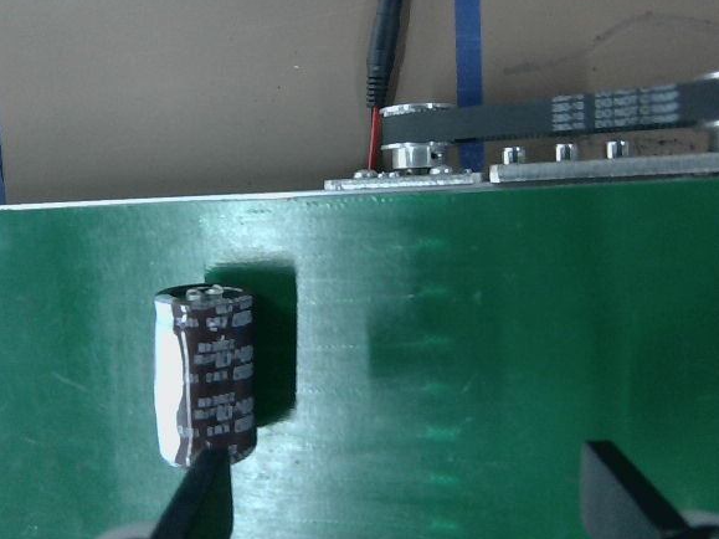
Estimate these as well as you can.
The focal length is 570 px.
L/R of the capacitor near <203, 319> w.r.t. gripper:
Left
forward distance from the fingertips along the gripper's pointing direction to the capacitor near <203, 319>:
20 millimeters
